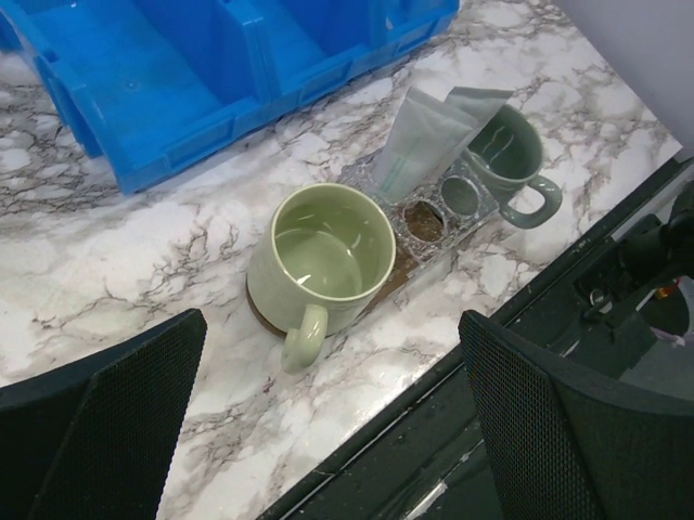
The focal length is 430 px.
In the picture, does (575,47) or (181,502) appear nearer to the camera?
(181,502)

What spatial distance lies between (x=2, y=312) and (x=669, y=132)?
89.8 cm

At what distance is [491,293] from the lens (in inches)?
18.15

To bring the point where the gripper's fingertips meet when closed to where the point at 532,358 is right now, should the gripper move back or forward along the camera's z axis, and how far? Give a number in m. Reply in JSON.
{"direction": "back", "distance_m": 0.051}

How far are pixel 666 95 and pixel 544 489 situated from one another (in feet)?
2.693

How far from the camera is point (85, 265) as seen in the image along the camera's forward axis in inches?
13.67

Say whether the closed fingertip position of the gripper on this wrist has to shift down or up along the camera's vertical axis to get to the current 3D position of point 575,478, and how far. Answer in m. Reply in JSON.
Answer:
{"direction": "down", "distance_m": 0.019}

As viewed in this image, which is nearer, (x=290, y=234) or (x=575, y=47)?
(x=290, y=234)

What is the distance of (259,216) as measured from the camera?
0.410 metres

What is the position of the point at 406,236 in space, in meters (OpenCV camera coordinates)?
(0.042, -0.022, 0.323)

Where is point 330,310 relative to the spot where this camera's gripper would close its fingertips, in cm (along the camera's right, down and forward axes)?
(-0.7, 1.2, 14.0)

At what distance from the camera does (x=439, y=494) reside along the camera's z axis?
0.365 meters

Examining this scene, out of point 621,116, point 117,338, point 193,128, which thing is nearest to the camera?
point 117,338

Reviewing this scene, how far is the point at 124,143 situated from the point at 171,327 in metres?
0.336

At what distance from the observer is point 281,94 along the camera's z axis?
402 mm

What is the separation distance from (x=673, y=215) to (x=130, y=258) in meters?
0.543

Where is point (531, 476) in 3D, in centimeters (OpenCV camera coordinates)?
(4.0, 4.7, 9.3)

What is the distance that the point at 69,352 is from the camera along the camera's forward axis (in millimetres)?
322

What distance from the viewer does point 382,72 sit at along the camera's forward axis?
20.93 inches

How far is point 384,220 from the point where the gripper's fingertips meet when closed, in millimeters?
175

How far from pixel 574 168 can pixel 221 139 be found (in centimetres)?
46.4

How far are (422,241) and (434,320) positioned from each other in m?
0.128

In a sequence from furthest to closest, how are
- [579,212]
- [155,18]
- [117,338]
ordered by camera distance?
[579,212], [155,18], [117,338]

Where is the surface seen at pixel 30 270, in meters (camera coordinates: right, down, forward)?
(-0.254, 0.004, 0.334)

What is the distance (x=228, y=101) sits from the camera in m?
0.424

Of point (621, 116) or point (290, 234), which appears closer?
point (290, 234)

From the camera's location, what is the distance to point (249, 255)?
394mm
